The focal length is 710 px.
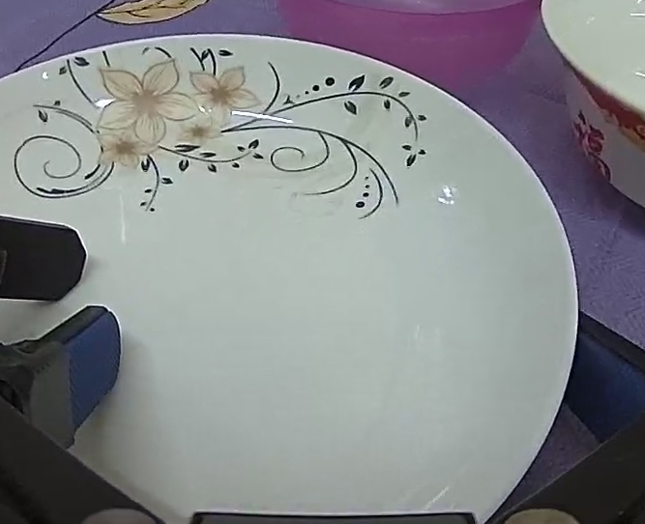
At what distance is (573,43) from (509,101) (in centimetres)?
4.6

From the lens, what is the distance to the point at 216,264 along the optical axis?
6.55 inches

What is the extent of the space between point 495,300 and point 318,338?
0.124 ft

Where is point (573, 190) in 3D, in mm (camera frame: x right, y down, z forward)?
(78, -20, 213)

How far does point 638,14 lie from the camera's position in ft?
0.718

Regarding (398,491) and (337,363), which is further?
(337,363)

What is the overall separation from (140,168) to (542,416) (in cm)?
12.0

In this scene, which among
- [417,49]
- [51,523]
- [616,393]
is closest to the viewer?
[51,523]

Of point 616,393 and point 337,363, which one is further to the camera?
point 337,363

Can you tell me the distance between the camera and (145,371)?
147 mm

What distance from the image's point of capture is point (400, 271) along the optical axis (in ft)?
0.516

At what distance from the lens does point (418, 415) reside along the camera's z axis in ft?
0.438

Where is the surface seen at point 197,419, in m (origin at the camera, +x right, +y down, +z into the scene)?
(-0.024, 0.031, 0.139)

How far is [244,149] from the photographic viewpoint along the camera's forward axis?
18.3 centimetres

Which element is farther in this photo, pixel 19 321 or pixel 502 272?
pixel 19 321

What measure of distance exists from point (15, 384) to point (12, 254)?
0.196 ft

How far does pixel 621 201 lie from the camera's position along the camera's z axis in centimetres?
21.0

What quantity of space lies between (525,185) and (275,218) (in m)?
0.061

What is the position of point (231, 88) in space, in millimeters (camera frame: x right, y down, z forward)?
(-24, -45, 185)

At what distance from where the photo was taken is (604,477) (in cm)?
6.8

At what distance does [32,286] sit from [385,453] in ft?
0.282

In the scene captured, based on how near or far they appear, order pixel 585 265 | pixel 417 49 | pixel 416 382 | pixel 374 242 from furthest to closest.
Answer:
pixel 417 49, pixel 585 265, pixel 374 242, pixel 416 382

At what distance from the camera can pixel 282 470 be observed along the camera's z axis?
0.426 ft
